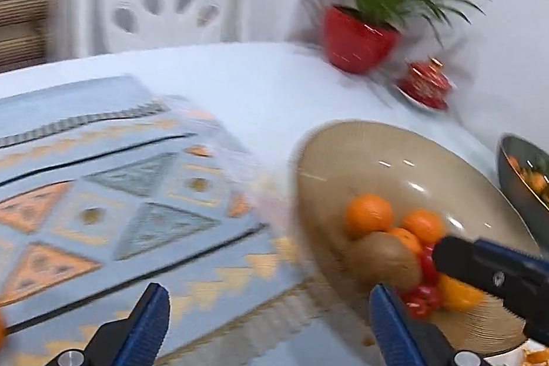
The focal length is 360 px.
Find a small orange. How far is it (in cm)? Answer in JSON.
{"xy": [370, 215], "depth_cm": 31.6}
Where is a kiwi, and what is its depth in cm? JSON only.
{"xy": [379, 257], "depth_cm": 26.3}
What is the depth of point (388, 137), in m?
0.383
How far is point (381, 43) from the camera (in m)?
0.617
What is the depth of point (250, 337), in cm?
23.0
